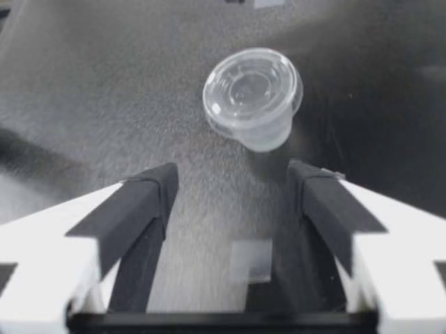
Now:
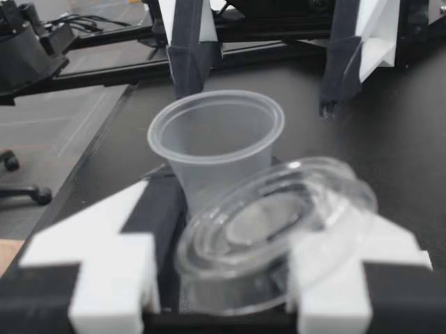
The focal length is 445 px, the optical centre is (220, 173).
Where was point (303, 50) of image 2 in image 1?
out of view
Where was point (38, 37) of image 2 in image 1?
out of view
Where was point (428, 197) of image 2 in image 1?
out of view
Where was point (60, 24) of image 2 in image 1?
out of view
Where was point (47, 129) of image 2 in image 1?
out of view
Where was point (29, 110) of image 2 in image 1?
out of view
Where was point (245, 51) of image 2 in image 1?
out of view
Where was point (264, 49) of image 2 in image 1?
out of view
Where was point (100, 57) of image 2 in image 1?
out of view
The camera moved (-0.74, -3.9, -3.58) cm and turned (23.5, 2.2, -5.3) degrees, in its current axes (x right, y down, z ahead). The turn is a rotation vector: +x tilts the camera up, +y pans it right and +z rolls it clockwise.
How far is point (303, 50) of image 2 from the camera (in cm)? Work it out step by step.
Match in image 1: out of view, so can't triangulate
Depth by eye ≈ 57.4 cm
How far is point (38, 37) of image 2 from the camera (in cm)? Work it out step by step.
Match in image 1: out of view, so can't triangulate
Depth by eye ≈ 70.8 cm
